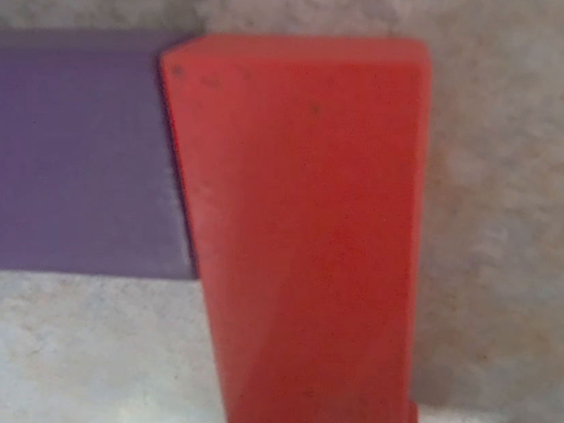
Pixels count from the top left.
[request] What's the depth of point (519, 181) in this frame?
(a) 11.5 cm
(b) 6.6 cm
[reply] (b)
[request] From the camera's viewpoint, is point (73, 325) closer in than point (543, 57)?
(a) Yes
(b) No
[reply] (b)
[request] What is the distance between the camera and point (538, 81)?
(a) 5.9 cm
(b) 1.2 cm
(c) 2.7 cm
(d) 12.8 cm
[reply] (a)
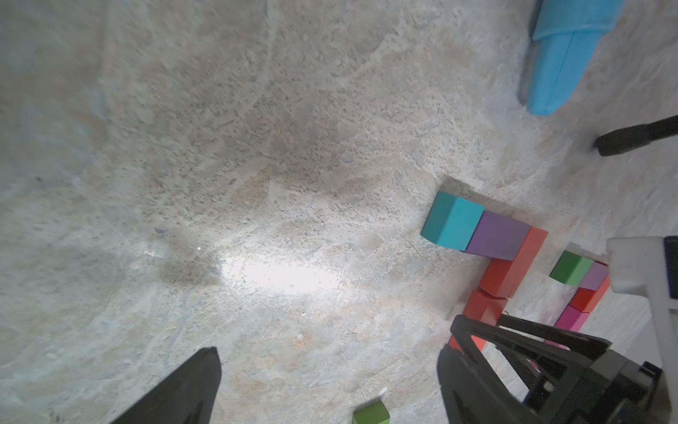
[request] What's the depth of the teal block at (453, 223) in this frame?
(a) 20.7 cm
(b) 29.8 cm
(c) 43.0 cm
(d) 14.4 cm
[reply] (d)
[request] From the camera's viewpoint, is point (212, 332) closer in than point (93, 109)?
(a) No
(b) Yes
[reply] (a)
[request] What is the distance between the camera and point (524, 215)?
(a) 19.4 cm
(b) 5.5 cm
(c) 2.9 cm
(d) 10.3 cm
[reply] (a)
